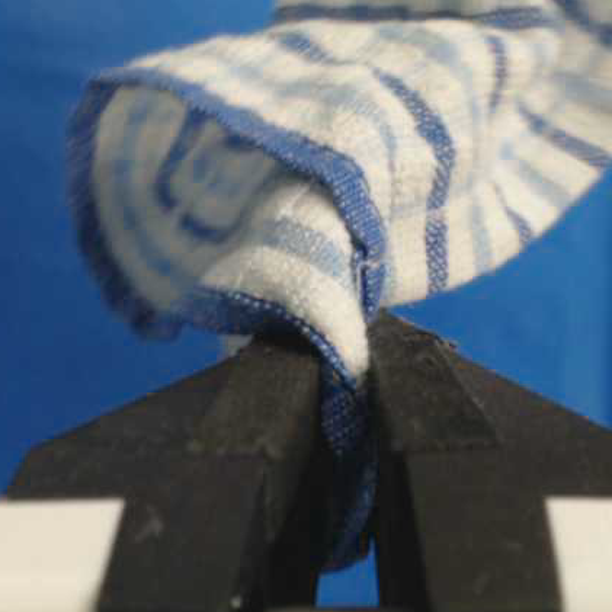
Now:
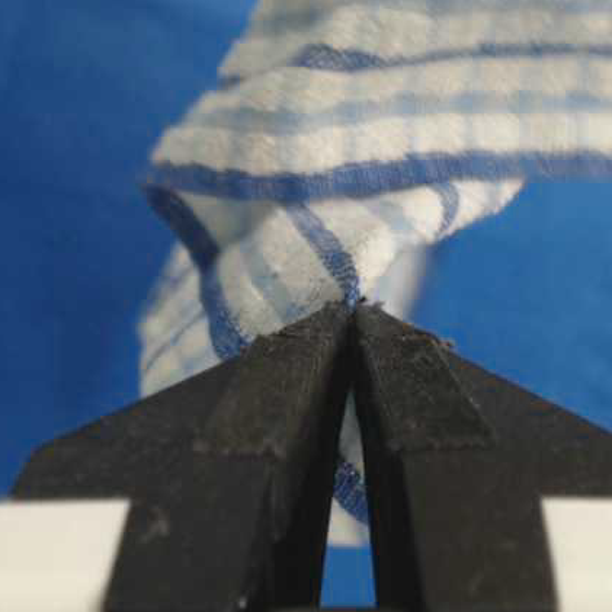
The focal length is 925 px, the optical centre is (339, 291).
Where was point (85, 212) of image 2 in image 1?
[3, 286]
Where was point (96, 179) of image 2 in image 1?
[14, 254]
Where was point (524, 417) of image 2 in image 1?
on the gripper
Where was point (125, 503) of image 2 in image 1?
on the gripper
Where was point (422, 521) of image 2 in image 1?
on the gripper
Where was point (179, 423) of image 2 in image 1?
on the gripper
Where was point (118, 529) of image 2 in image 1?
on the gripper
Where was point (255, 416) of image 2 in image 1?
on the gripper
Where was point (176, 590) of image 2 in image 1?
on the gripper
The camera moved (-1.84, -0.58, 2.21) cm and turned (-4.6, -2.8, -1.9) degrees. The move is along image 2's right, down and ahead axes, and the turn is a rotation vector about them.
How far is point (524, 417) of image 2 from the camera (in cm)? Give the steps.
Same point in image 1: it moves with the camera, so can't triangulate
Depth ≈ 10.1 cm
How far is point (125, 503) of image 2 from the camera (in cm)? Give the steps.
Same point in image 1: it moves with the camera, so can't triangulate
Depth ≈ 8.1 cm
